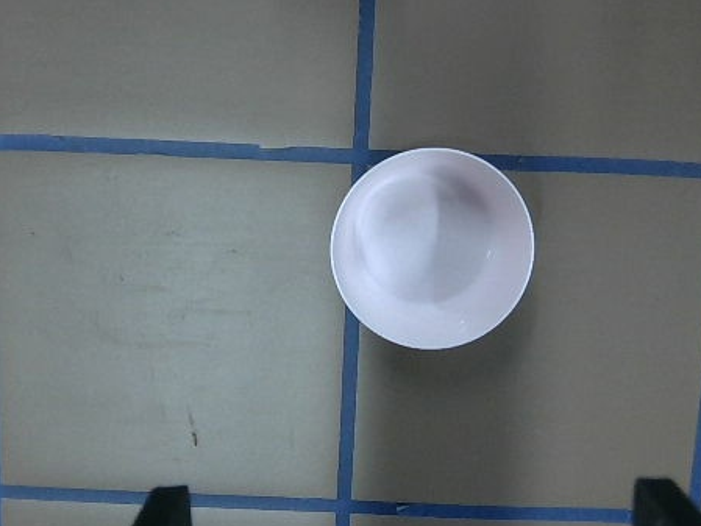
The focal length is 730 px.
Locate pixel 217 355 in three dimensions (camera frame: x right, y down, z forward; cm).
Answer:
(-8.9, 6.1, 49.2)

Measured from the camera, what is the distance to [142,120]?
1.506ft

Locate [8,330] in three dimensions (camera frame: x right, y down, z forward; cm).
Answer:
(-22.8, 4.5, 49.1)

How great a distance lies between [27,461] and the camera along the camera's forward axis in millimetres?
511

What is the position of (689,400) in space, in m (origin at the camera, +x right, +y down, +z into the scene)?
(0.229, 0.093, 0.495)

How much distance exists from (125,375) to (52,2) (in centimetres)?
24.3

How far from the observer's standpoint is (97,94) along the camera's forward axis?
456mm

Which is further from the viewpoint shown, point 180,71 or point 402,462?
point 402,462

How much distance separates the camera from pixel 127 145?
1.518ft

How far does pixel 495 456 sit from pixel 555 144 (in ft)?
0.706

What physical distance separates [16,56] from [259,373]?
0.833 feet

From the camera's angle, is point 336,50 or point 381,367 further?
point 381,367

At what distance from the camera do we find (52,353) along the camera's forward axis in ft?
1.623

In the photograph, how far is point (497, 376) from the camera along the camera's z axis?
1.619 ft

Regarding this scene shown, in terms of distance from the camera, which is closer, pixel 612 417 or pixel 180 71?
pixel 180 71

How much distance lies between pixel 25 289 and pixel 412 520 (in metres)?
0.305

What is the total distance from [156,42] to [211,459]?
10.95 inches

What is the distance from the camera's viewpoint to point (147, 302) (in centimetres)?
48.5

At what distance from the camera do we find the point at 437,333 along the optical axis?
1.460 feet

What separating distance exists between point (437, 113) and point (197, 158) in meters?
0.155

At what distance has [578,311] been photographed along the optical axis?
482 millimetres
